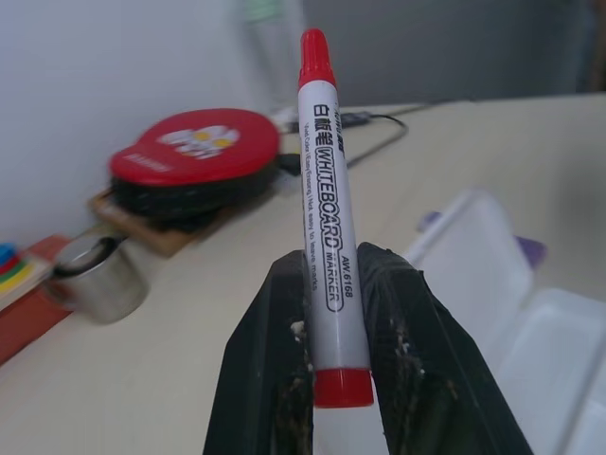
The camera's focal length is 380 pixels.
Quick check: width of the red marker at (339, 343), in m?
0.012 meters
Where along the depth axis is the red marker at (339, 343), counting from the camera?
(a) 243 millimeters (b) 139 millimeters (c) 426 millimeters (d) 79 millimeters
(d)
